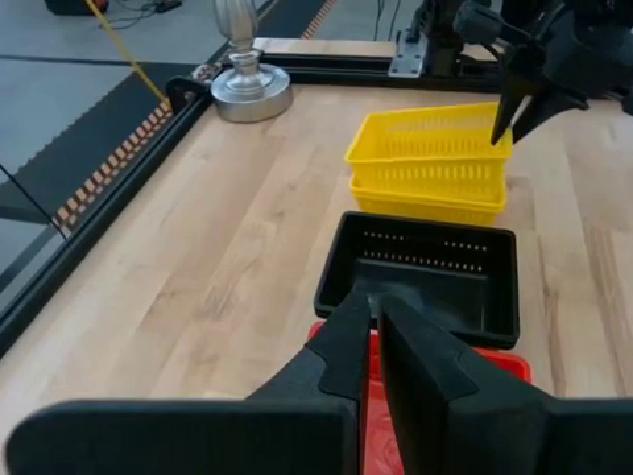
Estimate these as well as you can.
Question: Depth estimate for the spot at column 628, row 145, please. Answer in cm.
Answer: Depth: 53.6 cm.

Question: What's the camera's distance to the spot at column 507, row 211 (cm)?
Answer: Approximately 47.4 cm.

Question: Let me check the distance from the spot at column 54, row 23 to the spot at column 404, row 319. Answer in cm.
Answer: Roughly 459.2 cm in a straight line.

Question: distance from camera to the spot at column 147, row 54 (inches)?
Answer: The camera is 118.9 in from the spot at column 147, row 54.

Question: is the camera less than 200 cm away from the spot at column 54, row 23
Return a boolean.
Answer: False

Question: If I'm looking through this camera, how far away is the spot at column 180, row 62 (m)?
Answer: Close to 2.880 m.

